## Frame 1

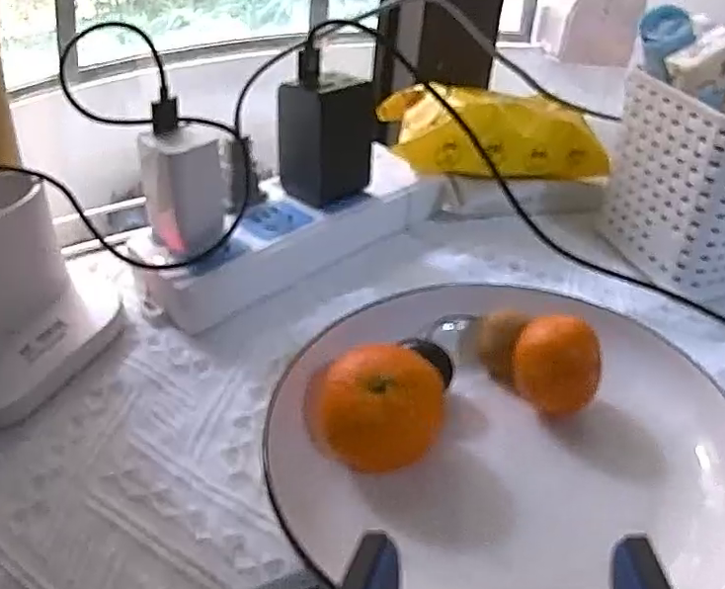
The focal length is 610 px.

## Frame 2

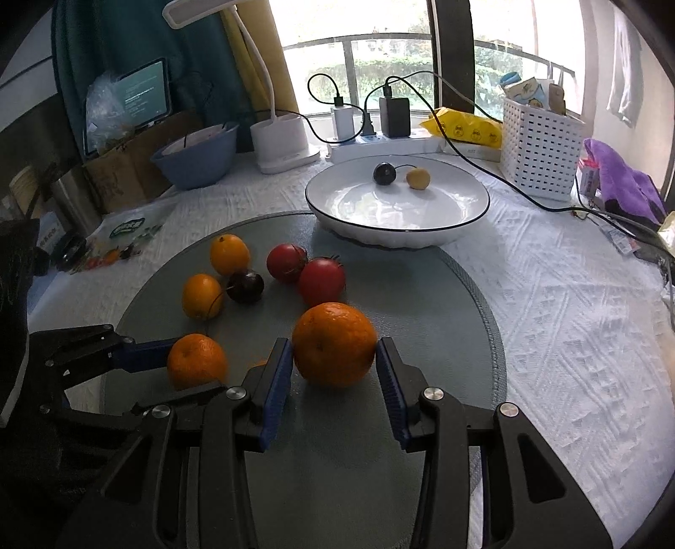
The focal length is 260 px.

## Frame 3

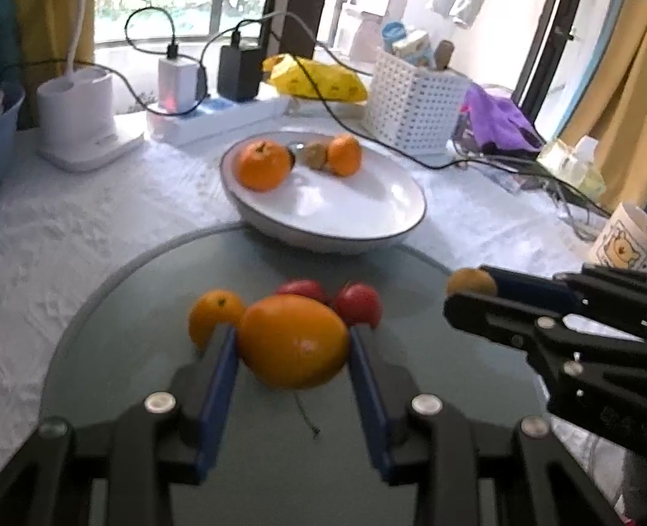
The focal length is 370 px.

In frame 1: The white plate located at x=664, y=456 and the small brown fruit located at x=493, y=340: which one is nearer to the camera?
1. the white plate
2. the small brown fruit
1
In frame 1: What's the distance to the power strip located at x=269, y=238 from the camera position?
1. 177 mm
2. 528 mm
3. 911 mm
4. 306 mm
4
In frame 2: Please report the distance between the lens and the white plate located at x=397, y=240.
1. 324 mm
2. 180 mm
2
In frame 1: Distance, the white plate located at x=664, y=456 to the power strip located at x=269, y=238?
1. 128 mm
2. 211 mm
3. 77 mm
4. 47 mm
2
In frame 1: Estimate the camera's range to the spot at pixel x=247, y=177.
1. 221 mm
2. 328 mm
2
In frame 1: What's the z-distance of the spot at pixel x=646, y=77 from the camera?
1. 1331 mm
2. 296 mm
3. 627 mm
2
